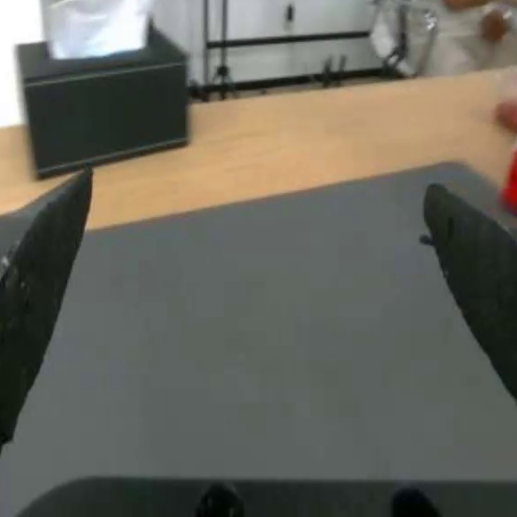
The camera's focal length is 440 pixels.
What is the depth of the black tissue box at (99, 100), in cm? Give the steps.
Physical span ≈ 17.6 cm
Edges: (26, 112), (187, 86)
Apparent span = √((187 − 26)² + (112 − 86)²) = 163 px
Distance from the camera = focal length × physical span / apparent span = 440 × 17.6 / 163 = 47.5 cm
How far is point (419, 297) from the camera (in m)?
0.338
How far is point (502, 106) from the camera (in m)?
0.676
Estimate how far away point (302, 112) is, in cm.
61.0
